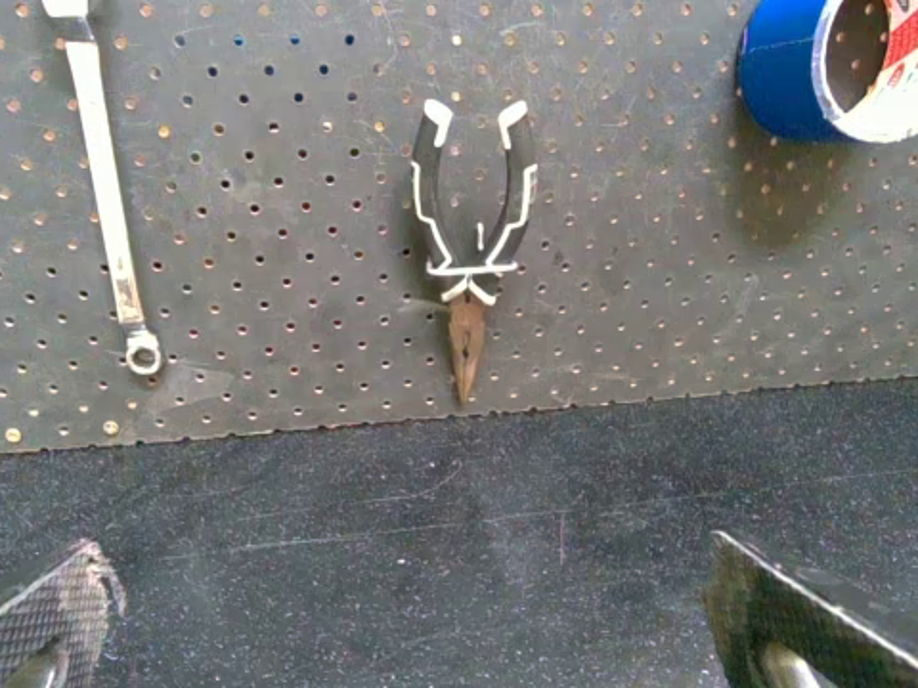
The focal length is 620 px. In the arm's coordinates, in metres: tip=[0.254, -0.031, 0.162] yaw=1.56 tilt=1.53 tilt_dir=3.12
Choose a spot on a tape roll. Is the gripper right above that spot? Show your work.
Tape roll: pixel (859, 67)
Where the gripper would land: below the picture
Error right in the picture ≈ 0.234 m
Error up in the picture ≈ 0.311 m
Picture right, in the arm's axes = (cos(yaw), sin(yaw)) = (cos(1.56), sin(1.56)) = (0.011, 1.000)
Picture up, in the arm's axes = (-sin(yaw), cos(yaw)) = (-1.000, 0.011)
Move = error right × picture right + error up × picture up = 0.234 × (0.011, 1.000) + 0.311 × (-1.000, 0.011) = (-0.308, 0.237) m
Goal = tip + move = (0.254, -0.031) + (-0.308, 0.237) = (-0.054, 0.206) m
Length of the move = √((-0.308)² + 0.237²) = 0.389 m
Lined up (within 0.02 m)? 0.389 ≥ 0.02, so no
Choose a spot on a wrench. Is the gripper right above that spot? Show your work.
Wrench: pixel (79, 29)
Where the gripper would land: below the picture
Error right in the picture ≈ -0.151 m
Error up in the picture ≈ 0.227 m
Picture right, in the arm's axes = (cos(yaw), sin(yaw)) = (cos(1.56), sin(1.56)) = (0.011, 1.000)
Picture up, in the arm's axes = (-sin(yaw), cos(yaw)) = (-1.000, 0.011)
Move = error right × picture right + error up × picture up = -0.151 × (0.011, 1.000) + 0.227 × (-1.000, 0.011) = (-0.229, -0.149) m
Goal = tip + move = (0.254, -0.031) + (-0.229, -0.149) = (0.025, -0.180) m
Length of the move = √((-0.229)² + (-0.149)²) = 0.273 m
Lined up (within 0.02 m)? 0.273 ≥ 0.02, so no
